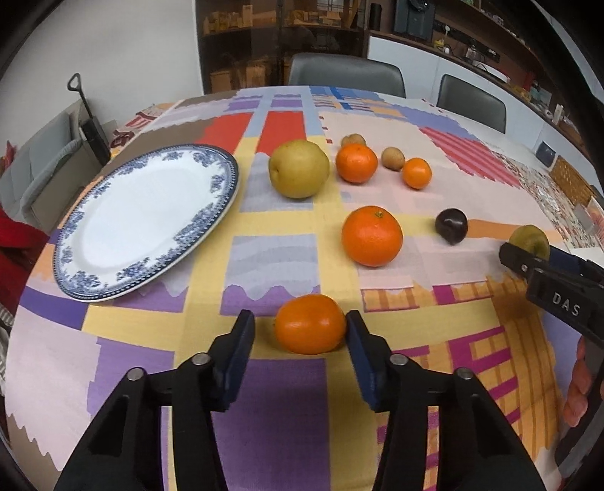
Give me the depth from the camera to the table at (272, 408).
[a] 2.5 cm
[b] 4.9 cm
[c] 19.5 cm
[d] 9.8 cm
[d]
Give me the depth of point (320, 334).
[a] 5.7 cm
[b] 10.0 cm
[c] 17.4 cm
[b]
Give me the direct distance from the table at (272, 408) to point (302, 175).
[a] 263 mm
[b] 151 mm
[b]
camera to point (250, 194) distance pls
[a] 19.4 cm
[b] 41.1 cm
[a]
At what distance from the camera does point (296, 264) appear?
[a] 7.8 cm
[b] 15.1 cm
[b]
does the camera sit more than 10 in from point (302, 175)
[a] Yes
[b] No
[b]
